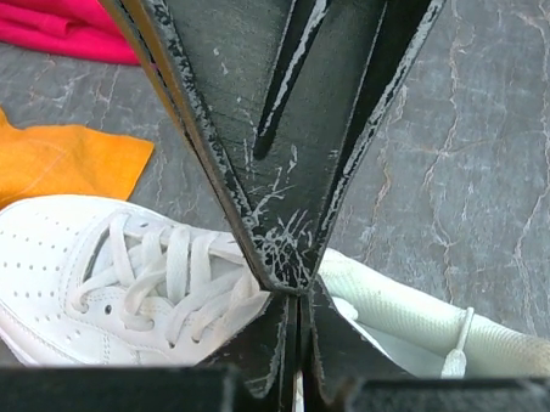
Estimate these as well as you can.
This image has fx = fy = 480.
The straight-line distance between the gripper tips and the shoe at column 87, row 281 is 0.11 meters.
